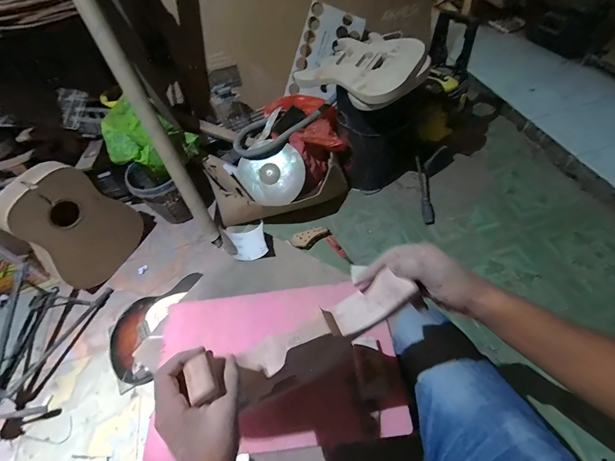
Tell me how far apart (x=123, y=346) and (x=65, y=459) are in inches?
13.49

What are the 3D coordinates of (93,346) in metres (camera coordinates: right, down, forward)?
(-0.801, 0.435, 1.157)

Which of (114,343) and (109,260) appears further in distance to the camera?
(109,260)

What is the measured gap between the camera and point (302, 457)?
1.994 ft

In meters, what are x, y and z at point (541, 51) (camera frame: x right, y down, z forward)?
(1.452, -1.111, 1.919)

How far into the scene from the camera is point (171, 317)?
0.79m

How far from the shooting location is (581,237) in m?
1.26

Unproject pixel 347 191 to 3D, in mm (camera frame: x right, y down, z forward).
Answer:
(194, -187, 1479)

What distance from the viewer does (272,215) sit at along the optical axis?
4.532 ft

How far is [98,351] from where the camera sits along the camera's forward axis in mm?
1143

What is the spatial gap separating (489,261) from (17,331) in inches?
71.96

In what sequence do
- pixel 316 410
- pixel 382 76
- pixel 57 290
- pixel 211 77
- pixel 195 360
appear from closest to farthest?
pixel 195 360, pixel 316 410, pixel 382 76, pixel 57 290, pixel 211 77

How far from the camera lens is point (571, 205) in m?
1.28

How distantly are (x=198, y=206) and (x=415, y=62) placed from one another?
3.173 ft

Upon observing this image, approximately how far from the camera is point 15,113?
4.020ft

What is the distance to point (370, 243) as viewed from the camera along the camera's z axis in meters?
1.34

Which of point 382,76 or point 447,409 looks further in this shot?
point 382,76

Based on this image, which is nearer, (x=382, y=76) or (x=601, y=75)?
(x=382, y=76)

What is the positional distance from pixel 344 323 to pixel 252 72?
1.48 m

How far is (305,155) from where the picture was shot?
1.34 meters

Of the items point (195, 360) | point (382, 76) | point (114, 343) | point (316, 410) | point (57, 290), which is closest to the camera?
point (195, 360)

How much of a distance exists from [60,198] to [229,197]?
587mm

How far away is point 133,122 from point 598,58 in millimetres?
2298
